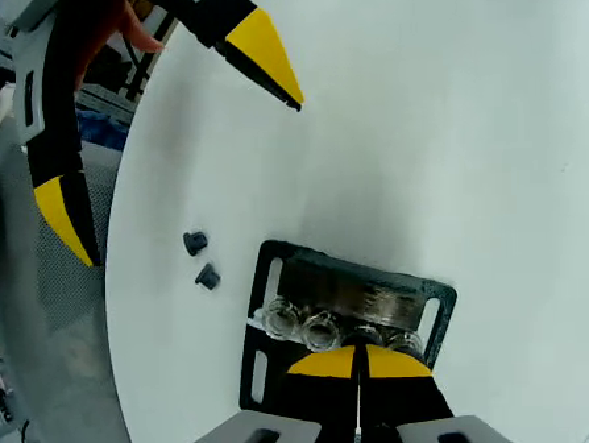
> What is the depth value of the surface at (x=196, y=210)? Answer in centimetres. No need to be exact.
21 centimetres.
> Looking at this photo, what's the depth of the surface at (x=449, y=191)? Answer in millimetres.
162 millimetres.
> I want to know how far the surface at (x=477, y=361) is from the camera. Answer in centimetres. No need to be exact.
15 centimetres.
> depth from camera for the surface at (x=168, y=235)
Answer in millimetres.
222 millimetres.
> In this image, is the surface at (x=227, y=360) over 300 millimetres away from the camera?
No.
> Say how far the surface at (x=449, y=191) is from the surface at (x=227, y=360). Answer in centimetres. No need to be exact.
21 centimetres.
